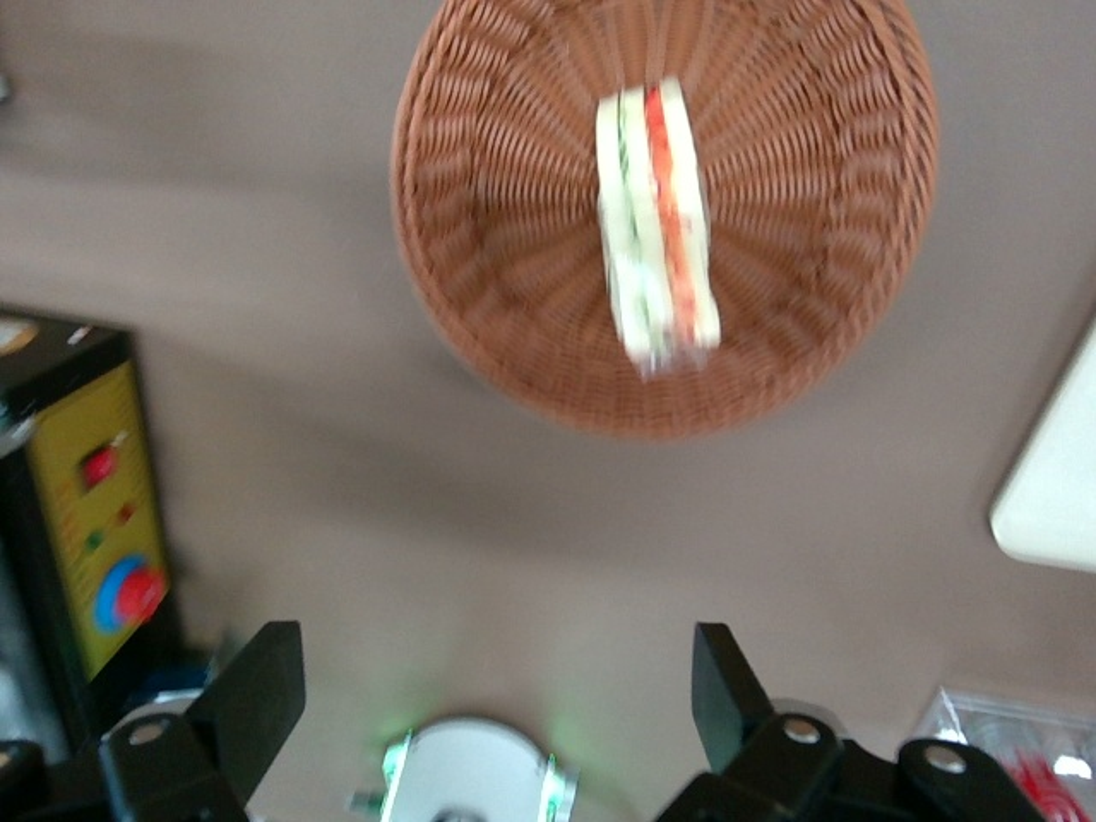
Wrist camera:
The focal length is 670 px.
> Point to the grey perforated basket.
I can't answer that: there isn't a grey perforated basket in the photo.
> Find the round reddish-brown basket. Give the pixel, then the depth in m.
<497, 225>, 0.423 meters
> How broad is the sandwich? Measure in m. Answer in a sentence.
I'd estimate 0.054 meters.
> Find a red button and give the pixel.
<141, 595>
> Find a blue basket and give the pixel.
I can't see the blue basket here.
